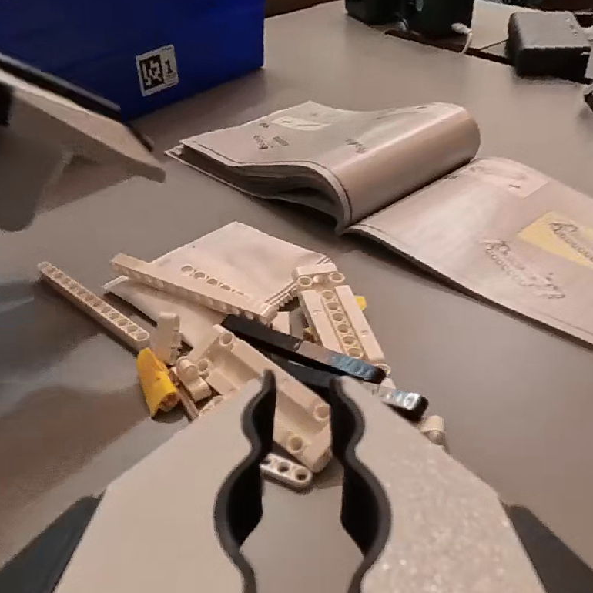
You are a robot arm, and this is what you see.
<question>the open instruction booklet at pixel (470,223) further than 700 millimeters from cam</question>
<answer>No</answer>
<question>How far away from the viewer does the blue bin at pixel (142,16) sit? (in mm) Tell me briefly.</question>
<answer>The camera sees the blue bin at pixel (142,16) at a depth of 540 millimeters.</answer>
<question>how far away is point (451,99) from the camera in this shot
(in mm) Tell me briefly.</question>
<answer>Seen from the camera, point (451,99) lies at a depth of 561 millimeters.</answer>
<question>From the viewpoint of this shot, is point (408,577) under 47 millimeters away?</question>
<answer>No</answer>
<question>Is point (229,119) less than 1000 millimeters out from the lens?</question>
<answer>Yes</answer>
